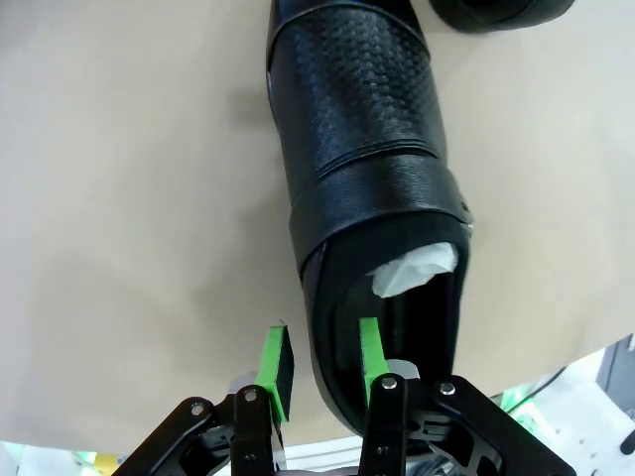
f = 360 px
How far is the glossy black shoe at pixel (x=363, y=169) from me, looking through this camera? 12.1 cm
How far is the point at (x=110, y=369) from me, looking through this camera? 22.0 cm
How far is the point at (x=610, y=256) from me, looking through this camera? 26.2 cm
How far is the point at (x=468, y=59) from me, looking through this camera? 19.5 cm
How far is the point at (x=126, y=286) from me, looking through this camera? 20.4 cm
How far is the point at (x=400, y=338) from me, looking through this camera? 16.1 cm
